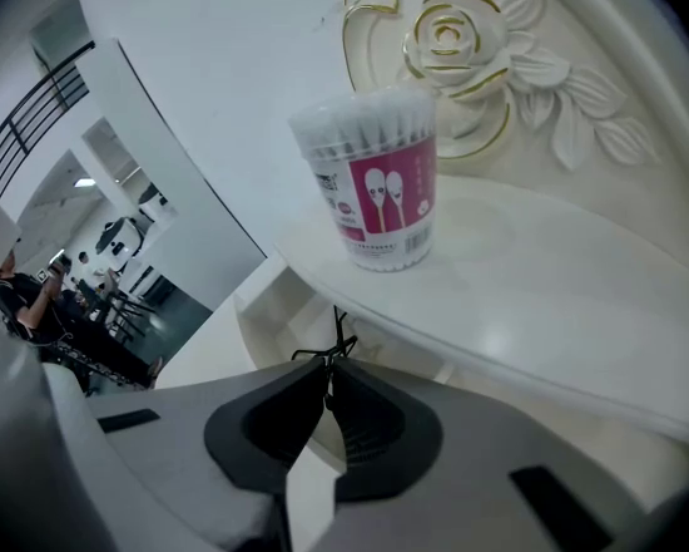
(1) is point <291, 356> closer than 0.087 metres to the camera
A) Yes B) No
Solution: B
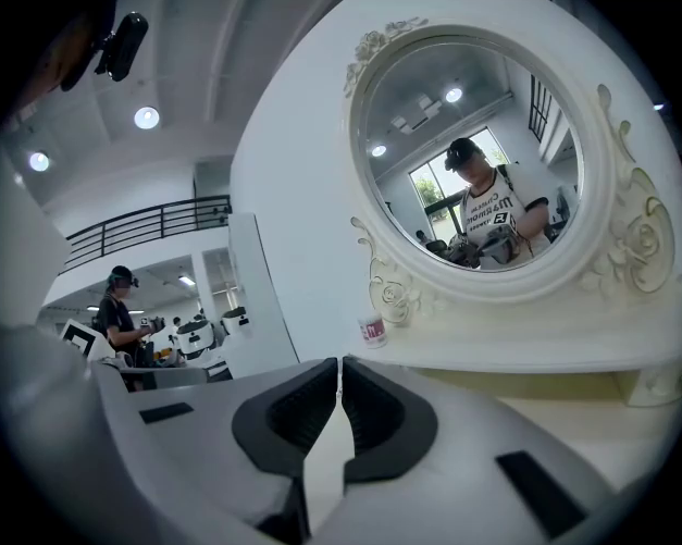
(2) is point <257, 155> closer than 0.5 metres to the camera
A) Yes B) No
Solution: B
